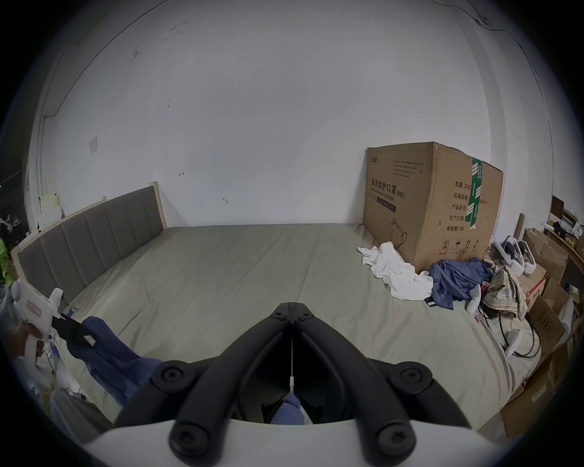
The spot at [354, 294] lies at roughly 50.4 centimeters from the camera.
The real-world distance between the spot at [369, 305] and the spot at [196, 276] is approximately 62.3 centimeters.
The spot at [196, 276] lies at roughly 59.8 centimeters from the camera.
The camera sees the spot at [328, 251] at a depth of 76.5 centimeters.
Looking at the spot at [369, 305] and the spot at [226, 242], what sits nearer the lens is the spot at [369, 305].
